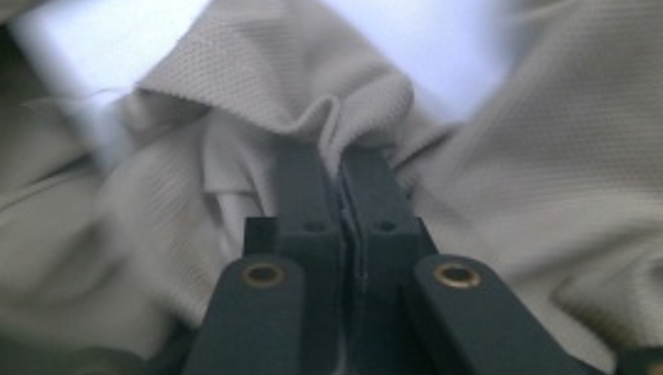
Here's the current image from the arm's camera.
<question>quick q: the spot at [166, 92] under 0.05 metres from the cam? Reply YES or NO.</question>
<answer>NO</answer>
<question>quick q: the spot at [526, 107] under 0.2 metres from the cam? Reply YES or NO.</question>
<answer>YES</answer>
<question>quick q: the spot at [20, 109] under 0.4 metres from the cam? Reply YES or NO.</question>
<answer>YES</answer>
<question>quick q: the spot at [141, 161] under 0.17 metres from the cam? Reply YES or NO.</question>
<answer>YES</answer>
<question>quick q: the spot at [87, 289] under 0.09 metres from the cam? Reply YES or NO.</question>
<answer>NO</answer>
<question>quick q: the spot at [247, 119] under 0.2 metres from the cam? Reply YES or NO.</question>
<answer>YES</answer>
